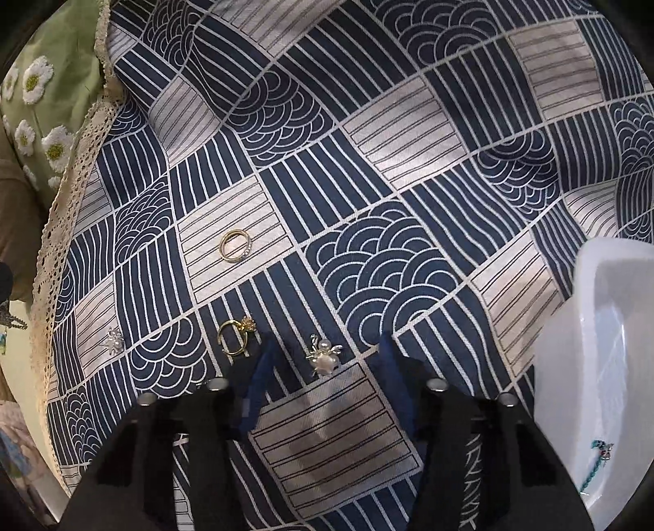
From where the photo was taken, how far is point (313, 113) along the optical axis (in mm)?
169

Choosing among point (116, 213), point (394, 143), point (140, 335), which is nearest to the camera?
point (140, 335)

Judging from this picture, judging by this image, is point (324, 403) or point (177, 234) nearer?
point (324, 403)

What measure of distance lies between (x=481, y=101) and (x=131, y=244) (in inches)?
11.85

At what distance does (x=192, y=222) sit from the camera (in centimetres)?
16.9

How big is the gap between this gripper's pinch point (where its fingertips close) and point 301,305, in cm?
2.5

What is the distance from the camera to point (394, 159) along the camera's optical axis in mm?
170

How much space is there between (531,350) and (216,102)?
30.6 centimetres

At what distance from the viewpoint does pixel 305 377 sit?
12.6 centimetres

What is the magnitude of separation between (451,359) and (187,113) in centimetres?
28.8

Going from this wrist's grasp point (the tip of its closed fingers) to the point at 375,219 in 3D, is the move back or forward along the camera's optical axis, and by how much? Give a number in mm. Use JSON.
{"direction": "forward", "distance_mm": 24}

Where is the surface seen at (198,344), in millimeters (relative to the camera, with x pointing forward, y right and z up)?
(137, -79, -45)

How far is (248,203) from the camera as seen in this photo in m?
0.168

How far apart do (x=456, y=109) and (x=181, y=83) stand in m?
0.235

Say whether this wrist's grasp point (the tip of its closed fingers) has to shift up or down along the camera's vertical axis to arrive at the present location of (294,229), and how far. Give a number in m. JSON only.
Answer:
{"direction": "up", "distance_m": 0.063}

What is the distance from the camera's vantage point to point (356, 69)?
134 millimetres

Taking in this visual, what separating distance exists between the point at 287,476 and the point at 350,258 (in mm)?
134

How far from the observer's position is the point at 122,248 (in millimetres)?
171

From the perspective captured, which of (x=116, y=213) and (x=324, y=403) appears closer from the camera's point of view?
(x=324, y=403)

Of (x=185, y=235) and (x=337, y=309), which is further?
(x=185, y=235)

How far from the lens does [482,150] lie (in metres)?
0.150

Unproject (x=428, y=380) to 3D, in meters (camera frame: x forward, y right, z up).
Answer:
(0.080, 0.038, -0.040)

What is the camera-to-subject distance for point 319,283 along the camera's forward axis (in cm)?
14.3

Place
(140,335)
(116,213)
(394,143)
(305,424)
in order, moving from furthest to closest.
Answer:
(116,213)
(394,143)
(140,335)
(305,424)

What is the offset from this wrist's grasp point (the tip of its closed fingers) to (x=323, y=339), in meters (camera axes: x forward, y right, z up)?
(0.003, -0.002, 0.000)

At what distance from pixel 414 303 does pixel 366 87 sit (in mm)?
152

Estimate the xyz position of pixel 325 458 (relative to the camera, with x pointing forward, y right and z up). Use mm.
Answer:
(109, 1, -101)
